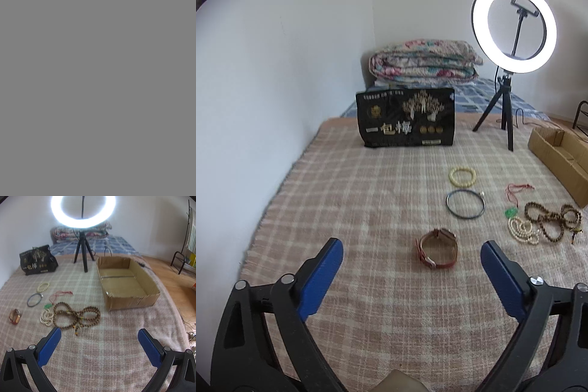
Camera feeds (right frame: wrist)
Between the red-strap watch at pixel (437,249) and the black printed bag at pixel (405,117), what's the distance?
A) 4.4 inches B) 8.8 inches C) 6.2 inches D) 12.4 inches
D
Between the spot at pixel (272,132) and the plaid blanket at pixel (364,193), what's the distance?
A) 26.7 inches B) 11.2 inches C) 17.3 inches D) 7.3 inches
B
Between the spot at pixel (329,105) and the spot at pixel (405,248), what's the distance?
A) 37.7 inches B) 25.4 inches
B
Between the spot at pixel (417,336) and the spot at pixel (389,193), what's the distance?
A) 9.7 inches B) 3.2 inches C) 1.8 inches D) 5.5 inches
A
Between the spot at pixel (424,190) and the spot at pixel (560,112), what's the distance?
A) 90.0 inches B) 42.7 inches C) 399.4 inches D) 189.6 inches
A
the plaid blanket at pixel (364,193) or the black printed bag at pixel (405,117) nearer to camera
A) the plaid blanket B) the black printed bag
A
